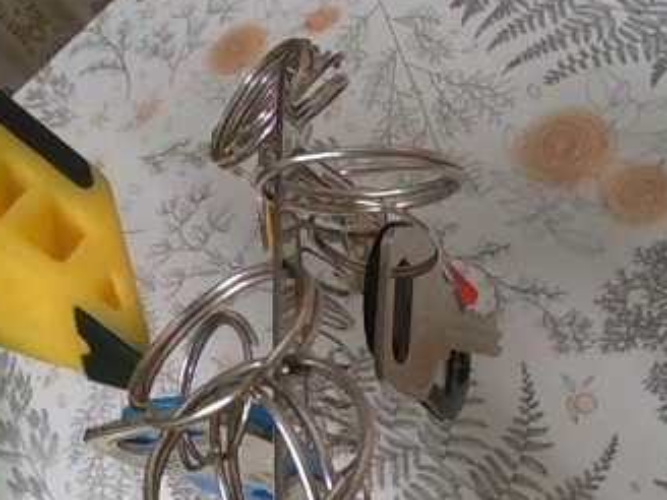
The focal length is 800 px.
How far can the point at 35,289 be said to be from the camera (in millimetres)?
138

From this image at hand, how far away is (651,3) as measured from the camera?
37.3 cm

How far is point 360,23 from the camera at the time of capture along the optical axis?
44.7 centimetres

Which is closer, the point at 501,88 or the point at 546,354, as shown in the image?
the point at 546,354

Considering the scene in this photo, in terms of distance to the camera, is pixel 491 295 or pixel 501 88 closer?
pixel 491 295

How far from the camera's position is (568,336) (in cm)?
30.8

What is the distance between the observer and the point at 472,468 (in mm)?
297

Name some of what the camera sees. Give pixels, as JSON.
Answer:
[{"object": "blue key", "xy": [196, 438]}, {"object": "black-headed key", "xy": [399, 311]}]

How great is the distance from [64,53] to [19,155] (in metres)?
0.455

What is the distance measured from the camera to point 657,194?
0.324 metres

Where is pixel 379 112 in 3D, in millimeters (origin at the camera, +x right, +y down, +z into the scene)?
(22, -69, 406)

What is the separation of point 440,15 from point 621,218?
6.31 inches

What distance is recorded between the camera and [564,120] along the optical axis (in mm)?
360

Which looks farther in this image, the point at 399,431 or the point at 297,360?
the point at 399,431

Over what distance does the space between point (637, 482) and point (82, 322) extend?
21.0cm

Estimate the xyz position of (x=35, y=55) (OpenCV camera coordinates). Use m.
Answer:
(-0.245, -0.159, 0.639)

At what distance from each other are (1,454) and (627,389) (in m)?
0.298

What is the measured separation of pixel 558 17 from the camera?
1.284ft
